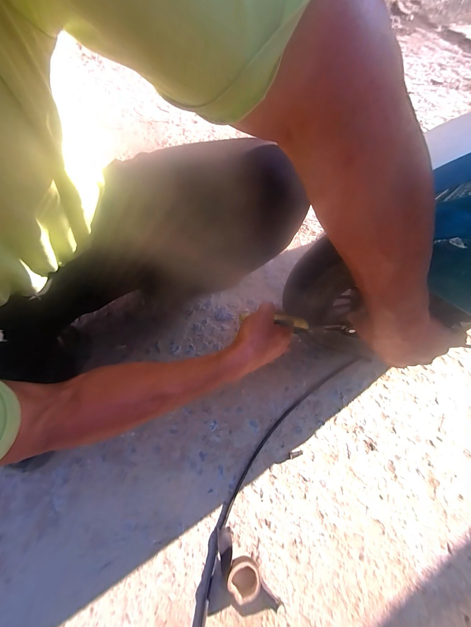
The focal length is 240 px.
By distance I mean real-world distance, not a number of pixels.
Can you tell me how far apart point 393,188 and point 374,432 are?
48.8 cm

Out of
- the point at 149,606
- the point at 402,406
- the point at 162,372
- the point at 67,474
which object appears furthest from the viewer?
the point at 402,406

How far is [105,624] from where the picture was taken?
14.13 inches

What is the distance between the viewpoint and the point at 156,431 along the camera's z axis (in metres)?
0.480

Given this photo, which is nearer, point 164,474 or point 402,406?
point 164,474

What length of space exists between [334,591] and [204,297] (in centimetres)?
58.8

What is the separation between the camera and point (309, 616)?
0.352 metres

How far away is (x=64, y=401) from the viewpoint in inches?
10.40

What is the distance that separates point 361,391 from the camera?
1.691ft

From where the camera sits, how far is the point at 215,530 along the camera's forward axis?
403 mm

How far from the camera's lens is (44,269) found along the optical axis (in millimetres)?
249

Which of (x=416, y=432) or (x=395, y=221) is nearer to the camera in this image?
(x=395, y=221)

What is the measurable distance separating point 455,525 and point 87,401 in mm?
617

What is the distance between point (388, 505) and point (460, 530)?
0.114 metres

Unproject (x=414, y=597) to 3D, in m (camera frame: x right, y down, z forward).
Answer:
(0.272, 0.433, 0.358)

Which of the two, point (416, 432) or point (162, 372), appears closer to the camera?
point (162, 372)

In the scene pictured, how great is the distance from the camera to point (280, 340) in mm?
356

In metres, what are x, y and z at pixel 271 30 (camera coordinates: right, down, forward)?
(0.015, -0.120, 0.100)

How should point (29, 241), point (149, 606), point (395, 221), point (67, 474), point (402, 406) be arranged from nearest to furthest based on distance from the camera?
point (395, 221) → point (29, 241) → point (149, 606) → point (67, 474) → point (402, 406)

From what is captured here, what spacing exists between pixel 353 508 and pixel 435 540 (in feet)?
0.433

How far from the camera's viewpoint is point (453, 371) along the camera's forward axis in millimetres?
528

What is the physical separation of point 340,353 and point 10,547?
0.713 m

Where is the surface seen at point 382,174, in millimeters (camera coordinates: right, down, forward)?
(87, -82, 140)
